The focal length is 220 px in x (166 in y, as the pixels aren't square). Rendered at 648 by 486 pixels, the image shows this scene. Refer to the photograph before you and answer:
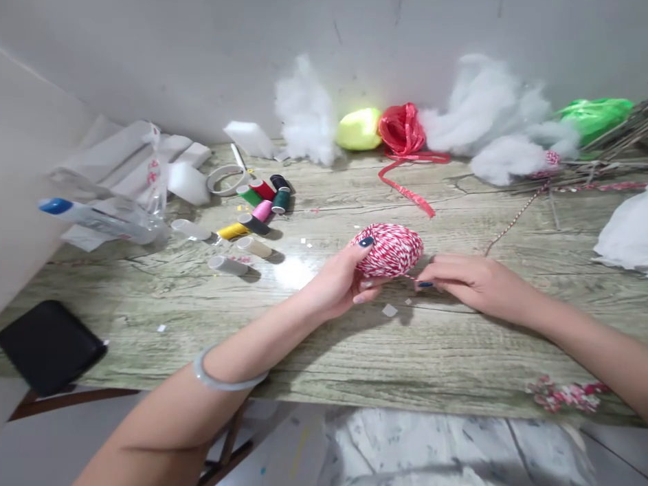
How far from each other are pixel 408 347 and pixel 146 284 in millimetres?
397

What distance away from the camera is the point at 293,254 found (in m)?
0.340

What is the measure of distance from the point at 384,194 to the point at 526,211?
0.216 m

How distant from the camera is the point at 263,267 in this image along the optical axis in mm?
342

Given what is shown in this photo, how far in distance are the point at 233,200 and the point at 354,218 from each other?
0.782ft

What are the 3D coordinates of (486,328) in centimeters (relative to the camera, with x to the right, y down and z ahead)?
(18.1, 12.8, 21.3)

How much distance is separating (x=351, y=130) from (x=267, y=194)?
216 mm

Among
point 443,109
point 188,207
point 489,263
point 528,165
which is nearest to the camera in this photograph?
point 489,263

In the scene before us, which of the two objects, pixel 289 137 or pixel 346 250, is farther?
pixel 289 137

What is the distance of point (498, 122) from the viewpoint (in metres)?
0.274

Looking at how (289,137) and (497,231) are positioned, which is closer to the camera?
(497,231)

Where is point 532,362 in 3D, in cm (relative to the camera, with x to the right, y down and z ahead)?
(21.3, 16.4, 18.6)

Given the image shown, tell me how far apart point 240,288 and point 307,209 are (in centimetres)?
18.8

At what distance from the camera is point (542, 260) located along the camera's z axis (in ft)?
0.747

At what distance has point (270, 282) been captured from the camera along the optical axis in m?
0.327

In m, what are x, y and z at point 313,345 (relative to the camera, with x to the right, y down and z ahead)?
(-0.011, 0.163, 0.268)

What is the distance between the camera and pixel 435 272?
19.0cm

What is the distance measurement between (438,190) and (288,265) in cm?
28.9

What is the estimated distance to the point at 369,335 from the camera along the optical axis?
0.250 meters

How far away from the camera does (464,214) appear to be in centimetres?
29.4

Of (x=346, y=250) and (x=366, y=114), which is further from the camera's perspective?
(x=366, y=114)

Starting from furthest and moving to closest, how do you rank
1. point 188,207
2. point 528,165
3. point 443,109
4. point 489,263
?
point 188,207, point 443,109, point 528,165, point 489,263

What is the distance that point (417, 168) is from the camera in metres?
0.366
